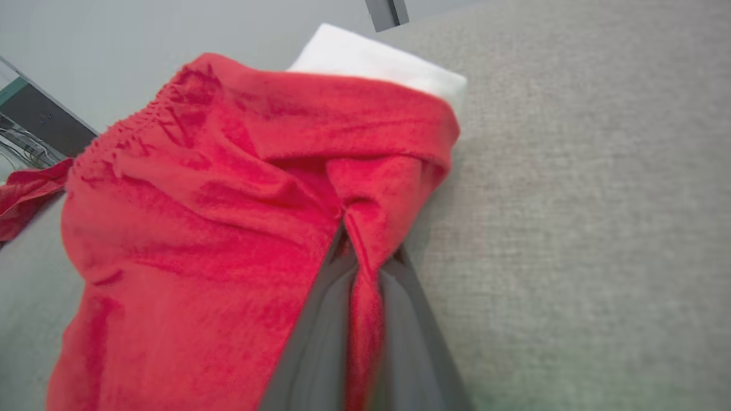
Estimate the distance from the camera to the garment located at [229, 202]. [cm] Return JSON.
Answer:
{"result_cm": 10.6}
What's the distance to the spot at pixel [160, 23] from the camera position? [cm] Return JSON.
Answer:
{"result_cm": 58.6}
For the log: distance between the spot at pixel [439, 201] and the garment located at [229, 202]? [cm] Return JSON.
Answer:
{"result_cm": 7.8}
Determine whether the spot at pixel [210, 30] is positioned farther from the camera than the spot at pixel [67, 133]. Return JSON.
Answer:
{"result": false}
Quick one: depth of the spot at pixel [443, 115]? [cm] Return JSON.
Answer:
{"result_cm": 8.8}
